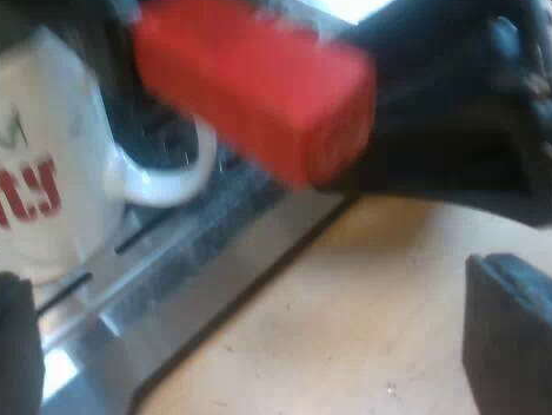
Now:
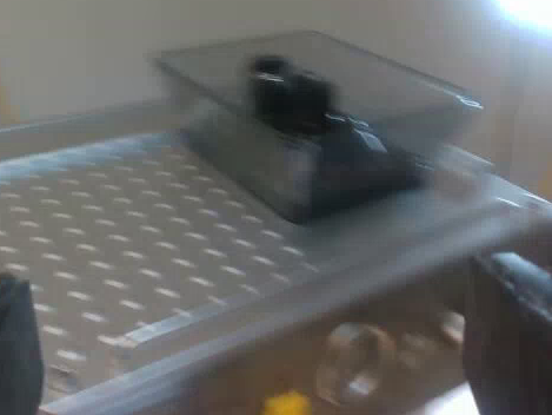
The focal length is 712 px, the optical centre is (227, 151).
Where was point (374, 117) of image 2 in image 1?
out of view
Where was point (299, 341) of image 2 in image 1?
out of view
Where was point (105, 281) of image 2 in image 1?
out of view
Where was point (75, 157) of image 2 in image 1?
out of view
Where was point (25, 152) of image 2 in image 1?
out of view
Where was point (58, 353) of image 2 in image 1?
out of view
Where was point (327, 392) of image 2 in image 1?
out of view
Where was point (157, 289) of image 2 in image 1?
out of view
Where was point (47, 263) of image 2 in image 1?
out of view
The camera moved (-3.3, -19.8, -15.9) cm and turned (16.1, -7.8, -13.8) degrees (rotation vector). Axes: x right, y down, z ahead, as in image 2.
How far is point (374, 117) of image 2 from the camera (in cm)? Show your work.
Match in image 1: out of view, so can't triangulate
Estimated depth ≈ 41.4 cm
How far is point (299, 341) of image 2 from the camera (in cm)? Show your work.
Match in image 1: out of view, so can't triangulate
Estimated depth ≈ 31.7 cm
